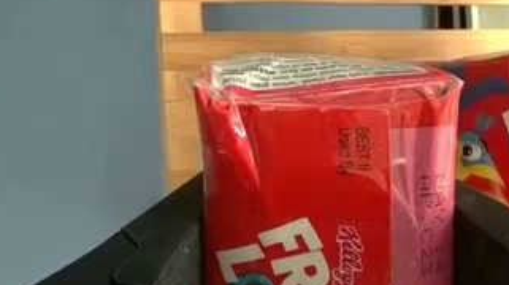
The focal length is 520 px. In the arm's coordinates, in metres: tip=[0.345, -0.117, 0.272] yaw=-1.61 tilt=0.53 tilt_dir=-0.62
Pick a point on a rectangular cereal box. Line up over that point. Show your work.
Rectangular cereal box: at (324, 219)
Where the gripper would land: (332, 193)
Error right in the image ≈ -0.013 m
Error up in the image ≈ -0.002 m
Image right, in the arm's axes = (cos(yaw), sin(yaw)) = (cos(-1.61), sin(-1.61)) = (-0.039, -0.999)
Image up, in the arm's axes = (-sin(yaw), cos(yaw)) = (0.999, -0.039)
Move = error right × image right + error up × image up = -0.013 × (-0.039, -0.999) + (-0.002) × (0.999, -0.039) = (-0.001, 0.013) m
New position = tip + move = (0.345, -0.117) + (-0.001, 0.013) = (0.344, -0.104) m
Distance to move = √((-0.001)² + 0.013²) = 0.013 m
Lined up already (within 0.02 m)? 0.013 < 0.02, so yes
